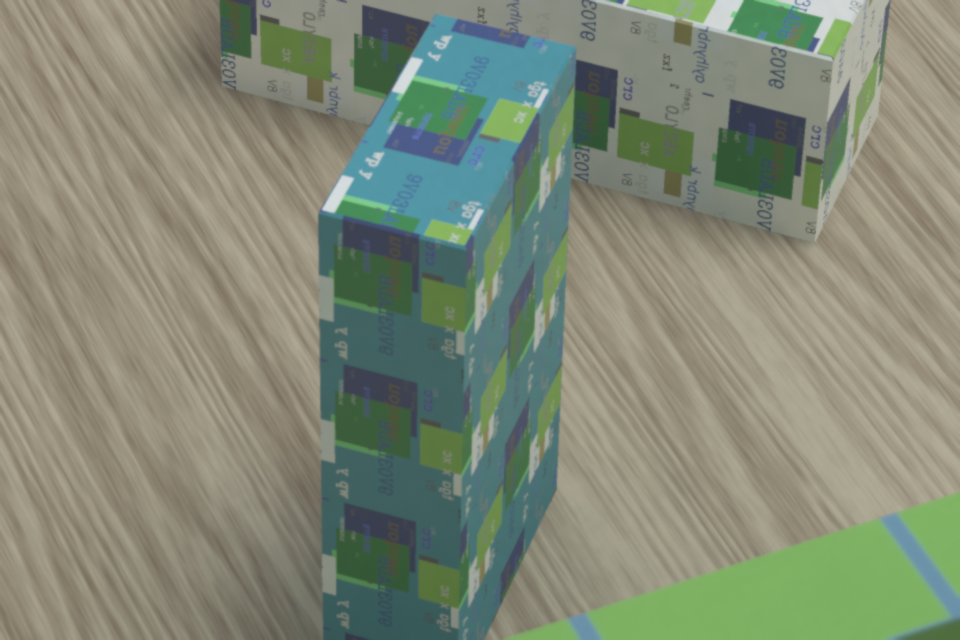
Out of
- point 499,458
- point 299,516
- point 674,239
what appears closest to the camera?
point 499,458

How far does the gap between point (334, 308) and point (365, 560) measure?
0.295 feet

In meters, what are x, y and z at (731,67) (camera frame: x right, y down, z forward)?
(0.076, -0.077, 1.206)

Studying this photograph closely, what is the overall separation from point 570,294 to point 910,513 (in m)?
0.695

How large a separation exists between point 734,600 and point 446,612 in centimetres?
56.5

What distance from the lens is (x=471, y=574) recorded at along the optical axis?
1078mm

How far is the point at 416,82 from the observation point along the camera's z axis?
103.3 cm

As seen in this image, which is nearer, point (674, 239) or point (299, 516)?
point (299, 516)

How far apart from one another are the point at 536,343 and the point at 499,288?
0.195 feet

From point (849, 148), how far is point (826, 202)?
0.92 inches

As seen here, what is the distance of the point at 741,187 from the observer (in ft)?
4.055

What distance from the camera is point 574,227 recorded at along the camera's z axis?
1.244m

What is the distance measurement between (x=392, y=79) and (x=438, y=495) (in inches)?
9.72

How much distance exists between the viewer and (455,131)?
3.341 ft

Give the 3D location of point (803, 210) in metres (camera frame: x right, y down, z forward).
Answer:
(0.100, -0.034, 1.233)

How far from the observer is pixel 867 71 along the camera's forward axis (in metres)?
1.248

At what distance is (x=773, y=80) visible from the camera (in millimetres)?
1204

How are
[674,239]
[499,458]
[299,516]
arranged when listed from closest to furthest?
[499,458]
[299,516]
[674,239]

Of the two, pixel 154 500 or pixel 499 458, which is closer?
pixel 499 458

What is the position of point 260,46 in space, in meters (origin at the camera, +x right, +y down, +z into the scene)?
(-0.070, -0.088, 1.273)

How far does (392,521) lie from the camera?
106.0cm

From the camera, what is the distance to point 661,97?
4.017 feet
